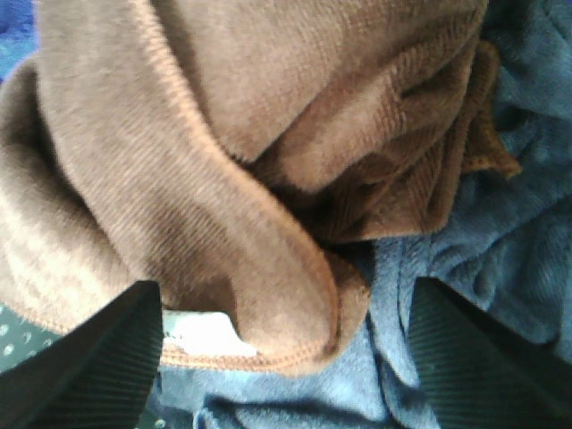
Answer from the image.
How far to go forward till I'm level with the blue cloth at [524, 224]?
Approx. 3.8 centimetres.
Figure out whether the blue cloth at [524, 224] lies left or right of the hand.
Pretty sure it's right.
